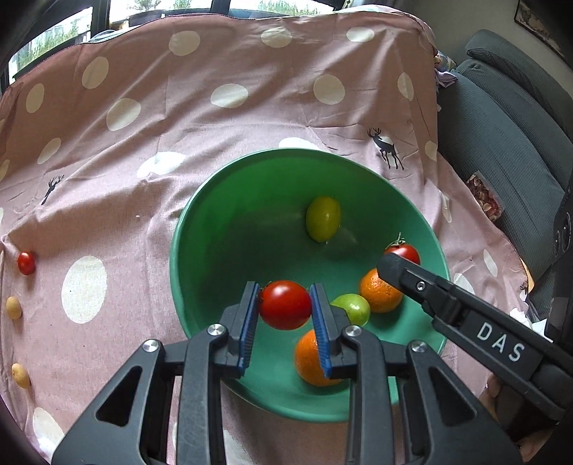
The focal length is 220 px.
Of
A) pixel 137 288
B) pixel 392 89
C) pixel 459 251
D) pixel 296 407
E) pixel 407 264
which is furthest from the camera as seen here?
pixel 392 89

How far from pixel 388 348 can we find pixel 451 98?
755mm

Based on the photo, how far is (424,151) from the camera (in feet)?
1.392

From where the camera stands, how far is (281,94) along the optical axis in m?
0.365

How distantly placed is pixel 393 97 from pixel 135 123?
0.505m

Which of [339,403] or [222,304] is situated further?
[222,304]

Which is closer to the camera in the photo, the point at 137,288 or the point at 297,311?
the point at 297,311

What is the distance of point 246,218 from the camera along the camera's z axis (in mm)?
200

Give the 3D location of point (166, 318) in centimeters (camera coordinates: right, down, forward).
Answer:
(-8.7, 6.0, 13.2)

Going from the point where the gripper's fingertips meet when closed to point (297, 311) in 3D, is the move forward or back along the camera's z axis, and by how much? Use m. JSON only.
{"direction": "back", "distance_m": 0.025}

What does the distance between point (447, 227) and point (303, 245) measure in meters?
0.311

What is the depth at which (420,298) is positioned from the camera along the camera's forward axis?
0.310 ft

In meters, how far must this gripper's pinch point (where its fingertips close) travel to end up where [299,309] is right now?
0.026

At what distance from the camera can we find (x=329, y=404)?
4.02 inches

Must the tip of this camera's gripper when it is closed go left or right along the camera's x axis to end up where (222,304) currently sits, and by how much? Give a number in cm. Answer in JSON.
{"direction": "left", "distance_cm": 5.1}

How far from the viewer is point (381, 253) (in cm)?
21.6

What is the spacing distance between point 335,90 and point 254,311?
0.444 metres

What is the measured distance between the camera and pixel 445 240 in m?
0.306

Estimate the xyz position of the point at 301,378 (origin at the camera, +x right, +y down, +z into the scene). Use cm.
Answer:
(1.1, 10.9, 14.0)

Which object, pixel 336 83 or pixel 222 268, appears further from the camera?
pixel 336 83

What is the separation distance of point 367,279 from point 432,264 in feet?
0.202

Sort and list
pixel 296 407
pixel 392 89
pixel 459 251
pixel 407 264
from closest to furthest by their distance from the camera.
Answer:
pixel 296 407 < pixel 407 264 < pixel 459 251 < pixel 392 89

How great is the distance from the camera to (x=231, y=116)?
1.069ft

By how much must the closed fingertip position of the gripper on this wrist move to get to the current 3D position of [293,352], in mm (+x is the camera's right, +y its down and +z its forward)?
(5, 61, 29)

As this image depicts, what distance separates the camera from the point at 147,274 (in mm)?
152

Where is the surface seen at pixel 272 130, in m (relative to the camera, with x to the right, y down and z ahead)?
(-0.024, -0.171, 0.333)

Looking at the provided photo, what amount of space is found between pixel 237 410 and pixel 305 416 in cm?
5.9
